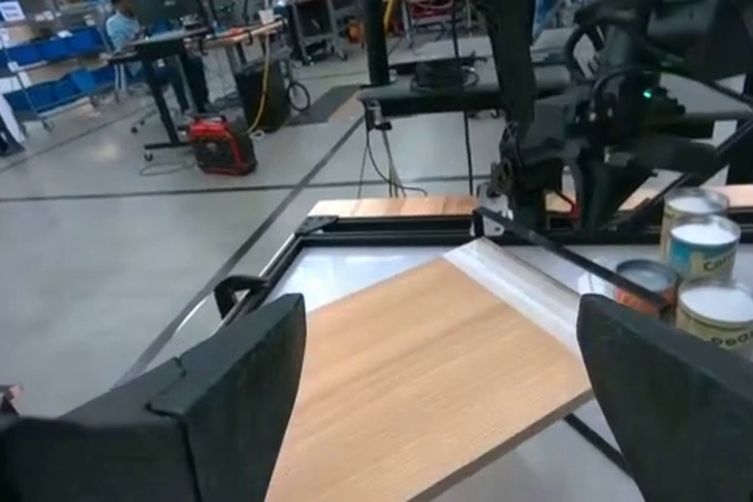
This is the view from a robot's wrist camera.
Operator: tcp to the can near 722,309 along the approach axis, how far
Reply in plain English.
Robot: Measured along the approach axis, the fingertips are short of the can near 722,309 by 0.277 metres.
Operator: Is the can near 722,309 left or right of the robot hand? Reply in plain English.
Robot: The side of the gripper that the can near 722,309 is on is the right.
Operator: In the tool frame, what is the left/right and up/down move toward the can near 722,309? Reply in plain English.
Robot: To center the can near 722,309 on the tool axis, the gripper moves 0.264 metres right and 0.153 metres down.
